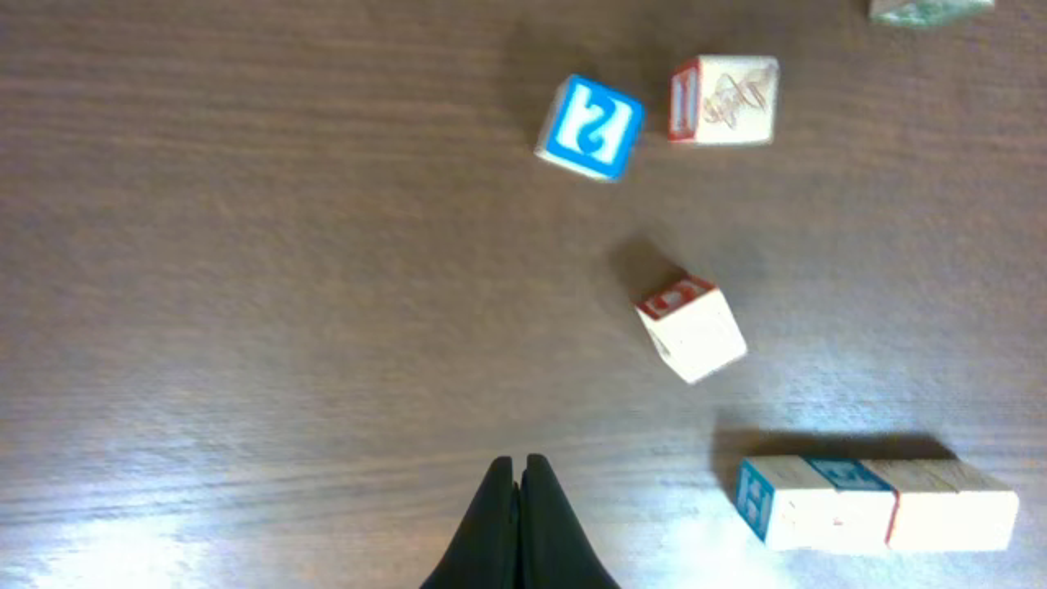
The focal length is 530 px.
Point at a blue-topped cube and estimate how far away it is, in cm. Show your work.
Position in the image: (591, 131)
Opposite edges: (551, 113), (633, 146)
Size in the image = √((633 − 551)² + (146 − 113)²) = 88 px
Physical size ≈ 3.3 cm
Distance = focal length × physical size ÷ size in the image = 530 × 3.3 ÷ 88 = 19.9 cm
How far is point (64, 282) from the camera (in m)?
0.218
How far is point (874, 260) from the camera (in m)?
0.253
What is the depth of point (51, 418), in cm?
22.9
